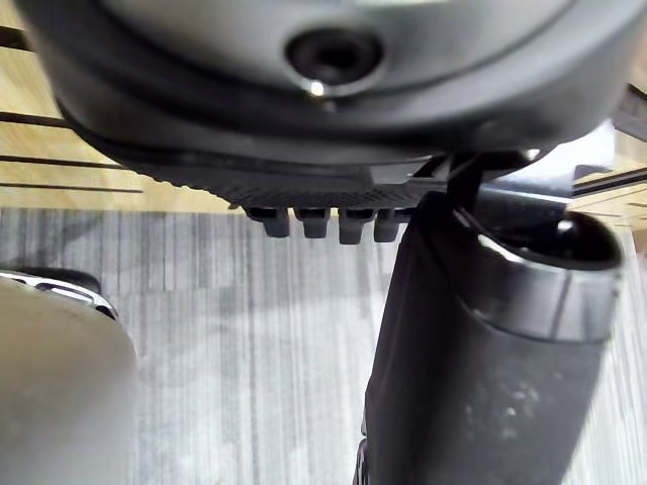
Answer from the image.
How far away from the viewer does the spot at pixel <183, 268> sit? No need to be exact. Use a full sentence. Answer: Along the camera's viewing axis, the spot at pixel <183, 268> is 60 cm out.
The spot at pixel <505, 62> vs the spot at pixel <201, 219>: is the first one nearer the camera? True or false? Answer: true
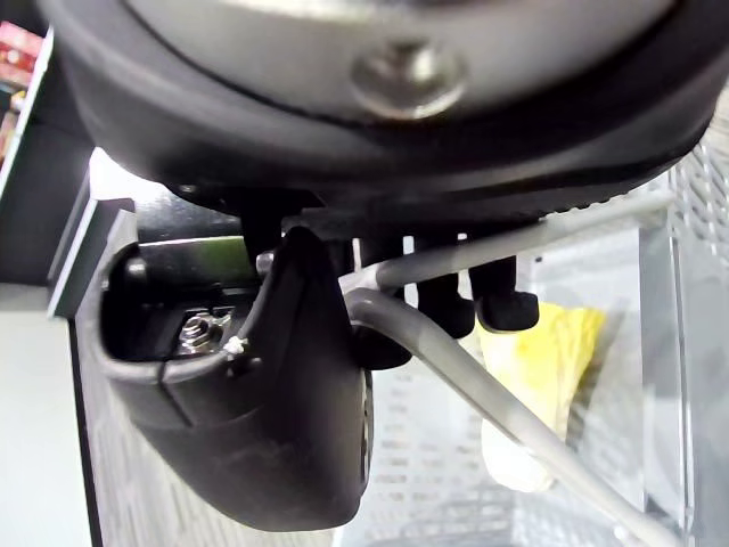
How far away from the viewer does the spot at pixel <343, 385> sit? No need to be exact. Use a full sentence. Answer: Along the camera's viewing axis, the spot at pixel <343, 385> is 8 cm out.
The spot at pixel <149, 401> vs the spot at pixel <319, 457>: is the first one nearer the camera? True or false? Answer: true
